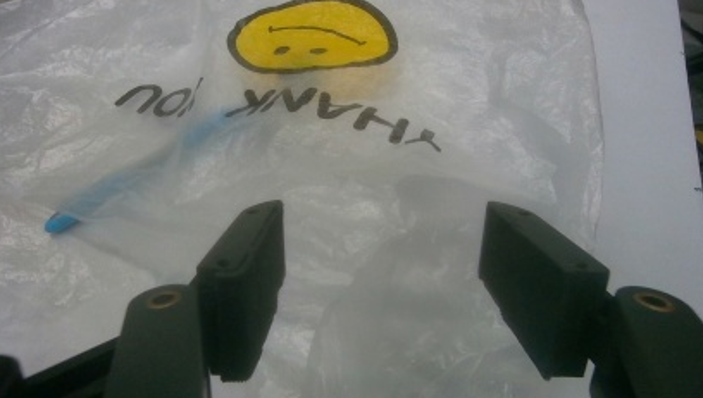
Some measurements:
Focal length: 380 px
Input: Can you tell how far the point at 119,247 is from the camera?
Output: Looks like 19.5 cm.
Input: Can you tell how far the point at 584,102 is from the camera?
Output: Looks like 24.2 cm.
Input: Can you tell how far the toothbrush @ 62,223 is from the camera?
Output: Looks like 20.4 cm.
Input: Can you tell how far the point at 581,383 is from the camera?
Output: Looks like 15.2 cm.
